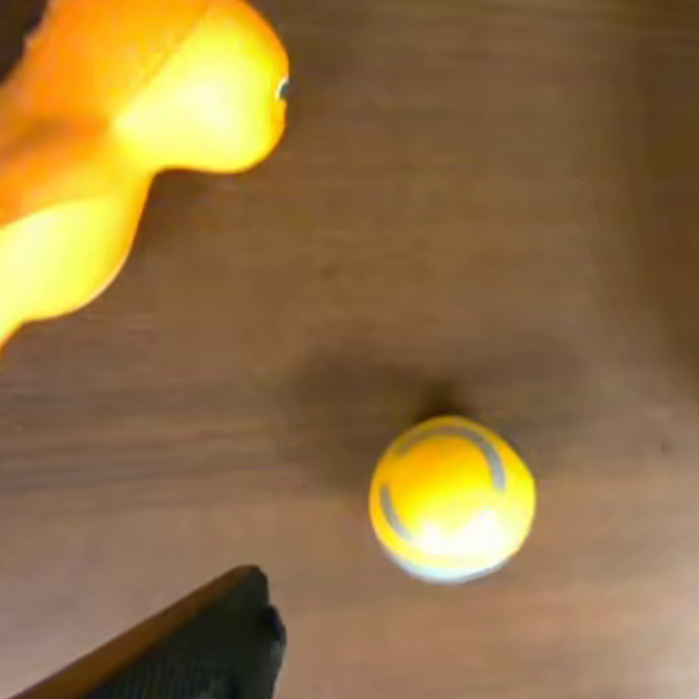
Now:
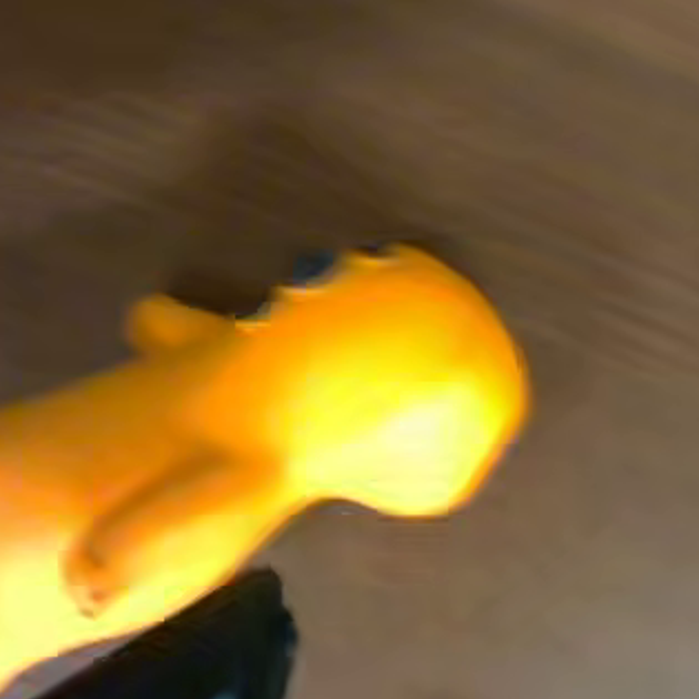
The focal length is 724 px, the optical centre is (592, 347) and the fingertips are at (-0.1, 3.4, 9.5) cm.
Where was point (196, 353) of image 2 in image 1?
[5, 74]
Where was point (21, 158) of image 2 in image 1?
out of view
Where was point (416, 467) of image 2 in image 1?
[223, 120]
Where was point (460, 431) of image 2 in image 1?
[237, 77]
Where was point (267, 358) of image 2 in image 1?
[57, 53]
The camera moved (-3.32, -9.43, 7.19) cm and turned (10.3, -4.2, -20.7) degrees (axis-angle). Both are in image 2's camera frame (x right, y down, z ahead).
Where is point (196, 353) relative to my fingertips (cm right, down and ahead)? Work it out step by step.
In image 1: (5, 74)
Lens distortion: small
With the camera's turn undone = (5, 74) rotated by (-10.3, 4.2, 20.7) degrees = (218, 65)
Parallax in y = 65 - 353 = -288 px
Pixels from centre = 65 - 347 = -282 px
Depth = (focal length * move down - pixels from centre * move ahead) / parallax = (724 * (-9.43) - (-282) * 7.19) / (-288) = (-6827.32 - (-2027.58)) / (-288) = -4799.74 / (-288) = 16.7 cm
Right of the camera = (x - centre x) * depth / focal length = (196 - 592) * 16.7 / 724 = -9.1 cm
Down from the camera = (y - centre y) * depth / focal length = (353 - 347) * 16.7 / 724 = 0.1 cm
From the fingertips = (right, down, depth) - fingertips = (-9.1, 0.1, 16.7) - (-0.1, 3.4, 9.5) = (-9.0, -3.3, 7.2) cm
Would closing now pinch that exact spot? no
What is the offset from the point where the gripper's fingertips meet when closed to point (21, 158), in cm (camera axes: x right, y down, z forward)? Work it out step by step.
In image 1: out of view, so can't triangulate
Estimated depth ≈ 21.0 cm
Right of the camera ≈ -16.8 cm
Down from the camera ≈ -5.6 cm
From the fingertips = (right, down, depth) - fingertips = (-16.8, -5.6, 21.0) - (-0.1, 3.4, 9.5) = (-16.7, -9.0, 11.5) cm
Would closing now pinch that exact spot? no
